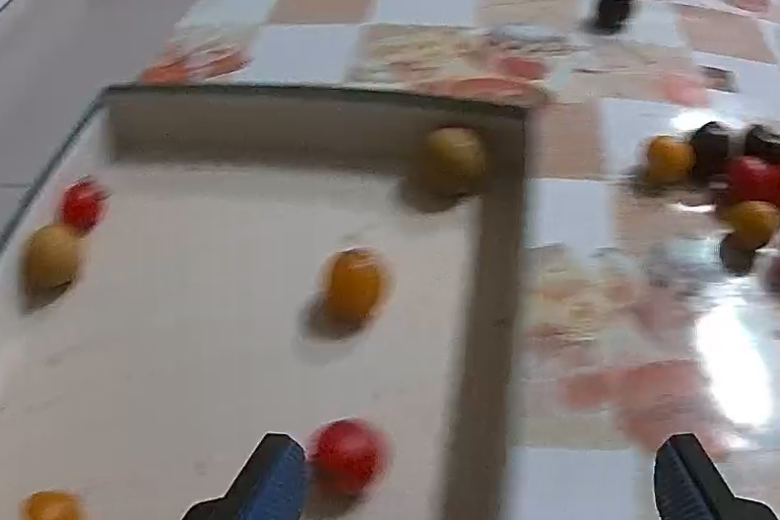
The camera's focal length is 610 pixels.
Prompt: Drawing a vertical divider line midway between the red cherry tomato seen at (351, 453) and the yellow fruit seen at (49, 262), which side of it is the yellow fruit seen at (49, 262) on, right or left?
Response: left

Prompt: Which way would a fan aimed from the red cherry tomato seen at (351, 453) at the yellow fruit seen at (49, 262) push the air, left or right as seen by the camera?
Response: left

